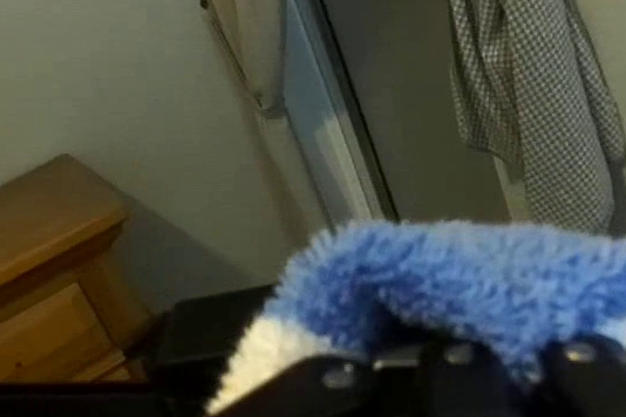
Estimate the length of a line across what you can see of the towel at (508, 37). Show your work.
Actual size ≈ 17.5 cm
Edges: (455, 52), (581, 17)
Size in the image = √((581 - 455)² + (52 - 17)²) = 131 px
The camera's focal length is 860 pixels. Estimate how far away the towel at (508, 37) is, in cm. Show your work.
Distance from the camera = focal length · actual size / size in the image = 860 · 17.5 / 131 = 114.9 cm
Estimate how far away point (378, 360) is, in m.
0.137
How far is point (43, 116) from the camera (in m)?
1.851
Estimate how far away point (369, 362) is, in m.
0.136
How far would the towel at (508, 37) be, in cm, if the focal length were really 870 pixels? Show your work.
Distance from the camera = focal length · actual size / size in the image = 870 · 17.5 / 131 = 116.2 cm
